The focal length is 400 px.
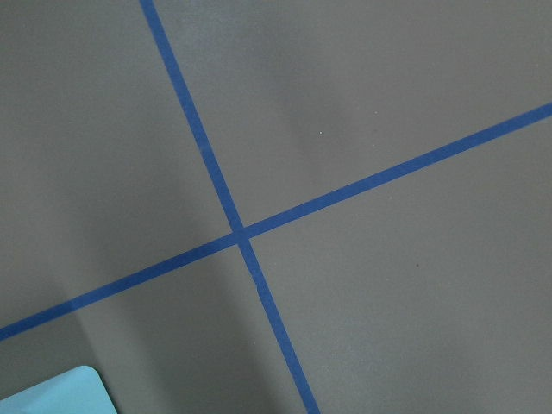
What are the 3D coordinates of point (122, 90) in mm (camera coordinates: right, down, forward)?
(-127, -95, 328)

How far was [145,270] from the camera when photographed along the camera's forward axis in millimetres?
337

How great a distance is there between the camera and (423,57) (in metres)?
0.32

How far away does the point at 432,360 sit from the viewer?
0.34 meters

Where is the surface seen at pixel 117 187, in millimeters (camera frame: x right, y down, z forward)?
(-133, -15, 333)

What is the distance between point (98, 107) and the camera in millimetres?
329

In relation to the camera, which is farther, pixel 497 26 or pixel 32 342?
pixel 32 342

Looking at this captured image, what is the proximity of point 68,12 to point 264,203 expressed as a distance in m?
0.23

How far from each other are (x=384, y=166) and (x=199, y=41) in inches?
7.19

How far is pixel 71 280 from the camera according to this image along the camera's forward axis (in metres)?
0.34

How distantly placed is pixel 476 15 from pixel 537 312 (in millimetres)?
251

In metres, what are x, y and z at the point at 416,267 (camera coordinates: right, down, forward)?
(0.117, 0.052, 0.333)

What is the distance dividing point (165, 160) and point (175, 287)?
0.11m

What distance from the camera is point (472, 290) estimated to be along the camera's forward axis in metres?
0.33

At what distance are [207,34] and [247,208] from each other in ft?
0.48

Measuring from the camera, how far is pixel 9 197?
335mm

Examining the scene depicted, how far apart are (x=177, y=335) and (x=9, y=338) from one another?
0.15 meters

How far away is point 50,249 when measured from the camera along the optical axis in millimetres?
337

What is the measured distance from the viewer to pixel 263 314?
33.8 cm
